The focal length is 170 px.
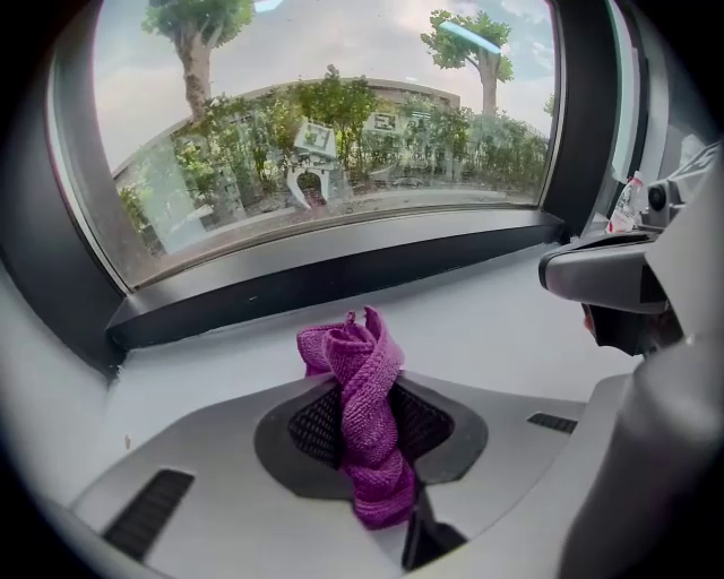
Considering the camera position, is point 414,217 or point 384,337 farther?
point 414,217

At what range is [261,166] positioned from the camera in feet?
0.498

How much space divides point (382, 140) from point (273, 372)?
0.275m

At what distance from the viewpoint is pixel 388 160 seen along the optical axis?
186 millimetres

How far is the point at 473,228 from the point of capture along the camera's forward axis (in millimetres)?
184

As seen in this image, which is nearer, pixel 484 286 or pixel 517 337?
pixel 517 337

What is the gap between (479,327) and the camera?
0.151 meters

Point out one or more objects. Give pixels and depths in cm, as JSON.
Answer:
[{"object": "cloth", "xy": [364, 422], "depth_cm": 7.3}, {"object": "dark bar", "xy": [338, 283], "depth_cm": 16.7}]

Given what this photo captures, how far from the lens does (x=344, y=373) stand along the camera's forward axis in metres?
0.086

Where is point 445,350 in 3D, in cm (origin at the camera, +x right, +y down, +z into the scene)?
(7.1, 5.5, 13.9)

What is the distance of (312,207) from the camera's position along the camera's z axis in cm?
19.8

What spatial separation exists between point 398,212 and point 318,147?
0.422 feet

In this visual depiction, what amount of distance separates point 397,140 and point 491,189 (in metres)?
0.205

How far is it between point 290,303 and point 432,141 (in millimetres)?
272

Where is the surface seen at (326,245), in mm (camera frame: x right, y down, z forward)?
(-38, -42, 163)

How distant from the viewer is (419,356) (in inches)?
5.37

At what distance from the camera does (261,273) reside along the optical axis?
0.455ft
